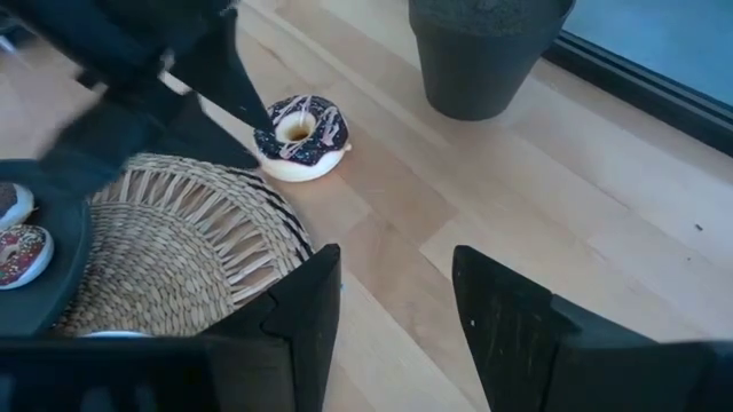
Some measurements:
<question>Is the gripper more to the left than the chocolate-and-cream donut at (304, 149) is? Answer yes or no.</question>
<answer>No.</answer>
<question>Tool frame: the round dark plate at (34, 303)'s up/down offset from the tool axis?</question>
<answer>Down by 4.0 inches.</answer>
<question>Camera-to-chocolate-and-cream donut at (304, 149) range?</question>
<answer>11.5 inches.</answer>
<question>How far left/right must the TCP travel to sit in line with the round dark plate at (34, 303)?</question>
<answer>Left by 9.6 inches.</answer>
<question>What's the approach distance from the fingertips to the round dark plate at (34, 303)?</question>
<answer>4.8 inches.</answer>
